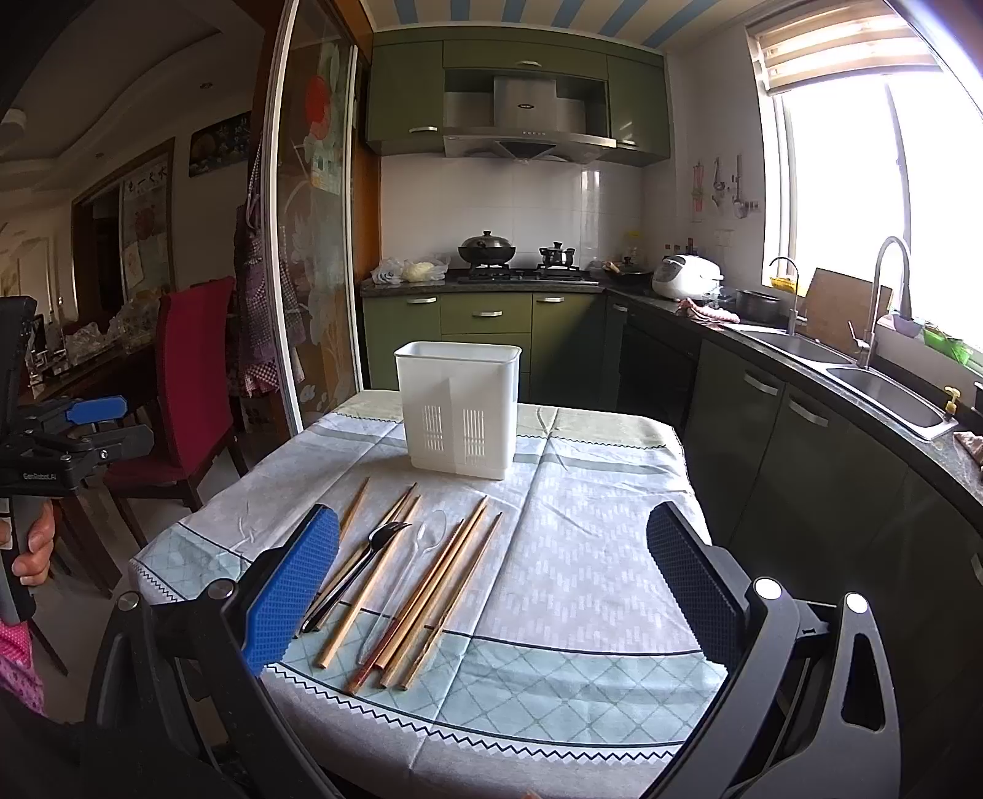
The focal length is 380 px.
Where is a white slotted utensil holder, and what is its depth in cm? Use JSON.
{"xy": [458, 408], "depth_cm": 43.3}
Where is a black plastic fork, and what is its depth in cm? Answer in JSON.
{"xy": [360, 565], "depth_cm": 32.8}
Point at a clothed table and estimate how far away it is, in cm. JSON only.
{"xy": [589, 553], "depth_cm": 34.7}
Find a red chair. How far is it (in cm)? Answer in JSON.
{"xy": [190, 393], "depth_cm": 90.7}
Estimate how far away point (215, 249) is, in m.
2.02
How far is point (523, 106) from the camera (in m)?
1.60
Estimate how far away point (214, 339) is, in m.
1.02
